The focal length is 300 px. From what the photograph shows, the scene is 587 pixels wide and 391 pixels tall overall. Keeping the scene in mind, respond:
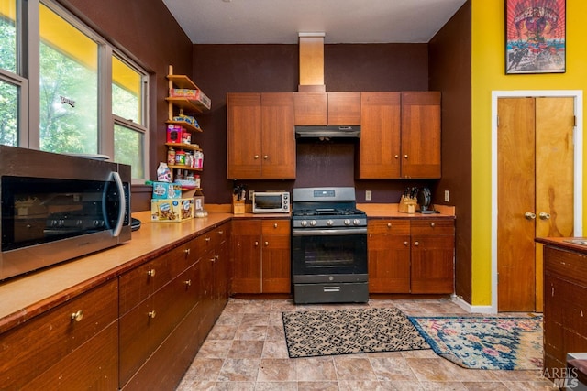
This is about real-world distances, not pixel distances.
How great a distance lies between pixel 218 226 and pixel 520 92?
9.92 ft

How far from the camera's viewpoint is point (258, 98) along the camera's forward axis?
3.30 metres

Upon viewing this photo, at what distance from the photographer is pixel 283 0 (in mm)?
2830

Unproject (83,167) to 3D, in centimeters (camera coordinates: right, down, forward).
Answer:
(-85, -12, 120)

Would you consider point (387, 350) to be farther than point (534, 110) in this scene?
No

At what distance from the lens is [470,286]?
2.81 m

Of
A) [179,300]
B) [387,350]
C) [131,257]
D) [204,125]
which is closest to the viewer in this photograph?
[131,257]

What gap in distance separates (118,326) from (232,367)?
107 centimetres

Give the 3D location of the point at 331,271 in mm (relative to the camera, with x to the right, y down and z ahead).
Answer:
(384, 769, 2984)

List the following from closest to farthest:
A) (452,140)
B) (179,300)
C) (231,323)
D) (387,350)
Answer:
(179,300) < (387,350) < (231,323) < (452,140)

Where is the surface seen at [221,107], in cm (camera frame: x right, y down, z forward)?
(-90, -110, 368)

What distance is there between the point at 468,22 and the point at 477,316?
9.09 feet

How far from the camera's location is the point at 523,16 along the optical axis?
8.91 feet

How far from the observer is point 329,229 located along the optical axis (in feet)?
9.78

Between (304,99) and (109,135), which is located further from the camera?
(304,99)

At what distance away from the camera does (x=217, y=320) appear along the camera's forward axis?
2652mm

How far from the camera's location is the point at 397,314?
2748 mm

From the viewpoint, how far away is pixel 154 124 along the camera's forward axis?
279 cm

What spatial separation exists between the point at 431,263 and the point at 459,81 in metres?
1.87

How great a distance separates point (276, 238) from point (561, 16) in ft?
11.1

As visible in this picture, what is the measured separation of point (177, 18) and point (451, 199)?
3471mm

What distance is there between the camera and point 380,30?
134 inches

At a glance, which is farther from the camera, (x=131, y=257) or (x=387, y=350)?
(x=387, y=350)
